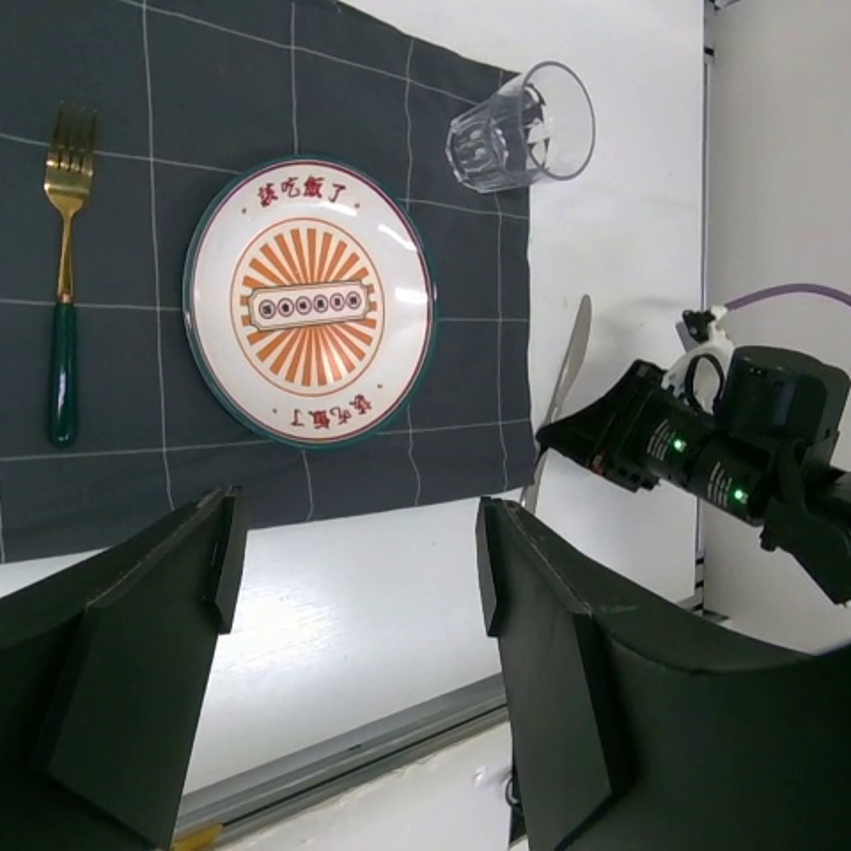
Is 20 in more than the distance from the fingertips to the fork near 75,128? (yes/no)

Yes.

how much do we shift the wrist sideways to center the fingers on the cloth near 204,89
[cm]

Left by 11.1 cm.

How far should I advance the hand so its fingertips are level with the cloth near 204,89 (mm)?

362 mm.

